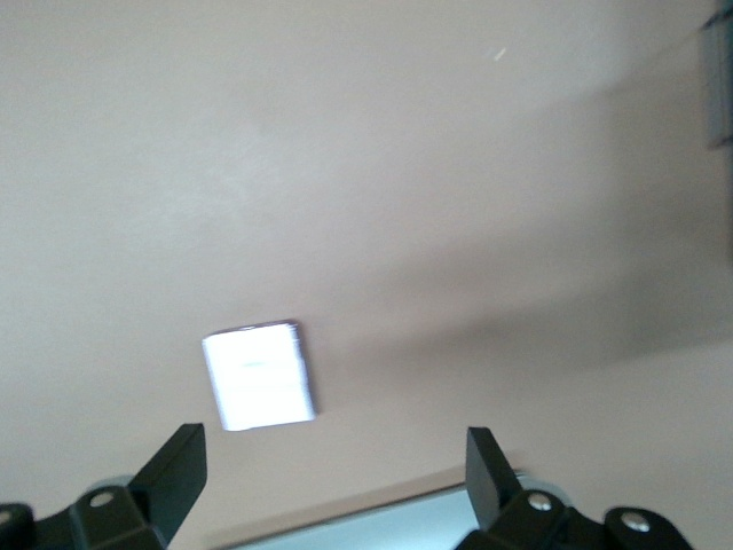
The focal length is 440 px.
I need the actual distance from the phone at [259, 375] to the spot at [589, 207], not the on-screen one. Report lengths in centimetres. Round it. Just the number. 30
dist the spot at [433, 419] to the spot at [191, 447]? Report lengths in centimetres. Round it. Just the number. 27
Give me the range from the camera to the phone at [259, 375]. Report lengths in centimetres. Round it. Just the number. 37
Which is the closer of the two, the spot at [412, 499] or the spot at [191, 447]? spot at [191, 447]
Please report the distance between the lens and the spot at [504, 154]. Report lengths in centimetres. Round it. Just the number. 34
Taking depth into account, what's the distance between the spot at [297, 468] and the spot at [504, 154]? Report lengths in centimetres. Round it. Just the number. 31
How far does the camera sit from the spot at [589, 207]? Report lengths in centimetres. Round it. Just the number. 35
